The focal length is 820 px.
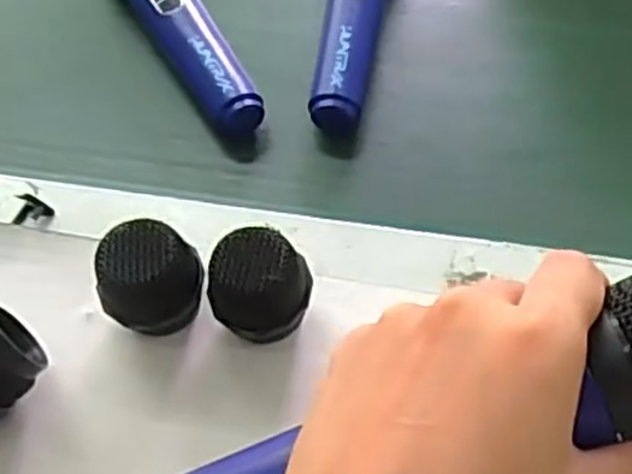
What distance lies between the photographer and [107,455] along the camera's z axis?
39.4 cm

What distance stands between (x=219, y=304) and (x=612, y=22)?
1.130 feet

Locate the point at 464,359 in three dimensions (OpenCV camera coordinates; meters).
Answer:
(0.038, 0.031, 0.207)

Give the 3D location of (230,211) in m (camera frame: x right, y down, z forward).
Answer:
(-0.046, -0.015, 0.460)

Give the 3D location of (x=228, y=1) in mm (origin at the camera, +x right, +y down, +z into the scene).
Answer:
(-63, -170, 594)

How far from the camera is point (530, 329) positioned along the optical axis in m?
0.205

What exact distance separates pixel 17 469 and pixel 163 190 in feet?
0.533

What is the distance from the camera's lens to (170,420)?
0.405 m

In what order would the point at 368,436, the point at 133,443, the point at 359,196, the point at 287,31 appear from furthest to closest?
the point at 287,31 → the point at 359,196 → the point at 133,443 → the point at 368,436

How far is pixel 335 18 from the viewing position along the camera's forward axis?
0.505 meters

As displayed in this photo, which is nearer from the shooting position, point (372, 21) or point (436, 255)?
point (436, 255)

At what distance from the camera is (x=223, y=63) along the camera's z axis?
485 mm

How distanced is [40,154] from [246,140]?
0.119 metres

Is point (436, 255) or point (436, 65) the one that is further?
point (436, 65)

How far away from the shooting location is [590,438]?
226 millimetres

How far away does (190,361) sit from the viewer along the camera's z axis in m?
0.417

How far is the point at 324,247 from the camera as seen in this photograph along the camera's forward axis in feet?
1.453

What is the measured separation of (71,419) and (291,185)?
17.4 cm

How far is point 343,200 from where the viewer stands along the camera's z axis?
1.588 feet

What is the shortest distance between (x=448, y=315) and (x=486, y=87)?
0.335 m

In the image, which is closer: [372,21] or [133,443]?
[133,443]

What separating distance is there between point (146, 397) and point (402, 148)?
0.693 feet

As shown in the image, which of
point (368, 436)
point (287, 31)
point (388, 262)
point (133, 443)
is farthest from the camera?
point (287, 31)
